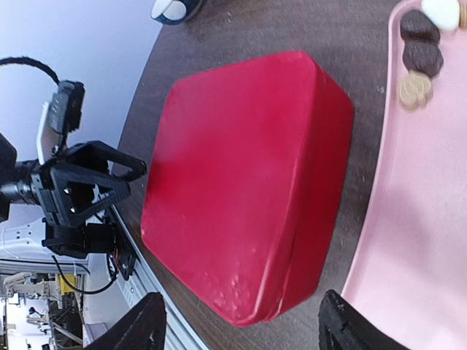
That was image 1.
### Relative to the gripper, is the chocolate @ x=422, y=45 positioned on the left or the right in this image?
Right.

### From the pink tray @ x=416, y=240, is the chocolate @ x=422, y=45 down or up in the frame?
Up.

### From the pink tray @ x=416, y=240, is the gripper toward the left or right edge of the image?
Left.

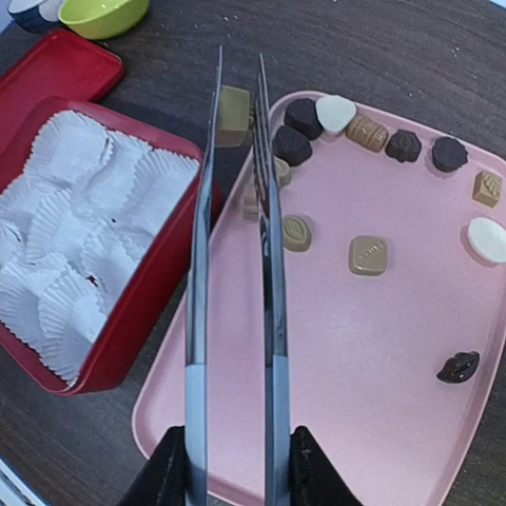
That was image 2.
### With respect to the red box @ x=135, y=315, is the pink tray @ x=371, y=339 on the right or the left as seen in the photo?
Right.

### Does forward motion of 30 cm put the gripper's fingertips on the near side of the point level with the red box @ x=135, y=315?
No.

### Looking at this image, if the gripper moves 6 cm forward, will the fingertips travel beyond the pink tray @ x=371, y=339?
No.

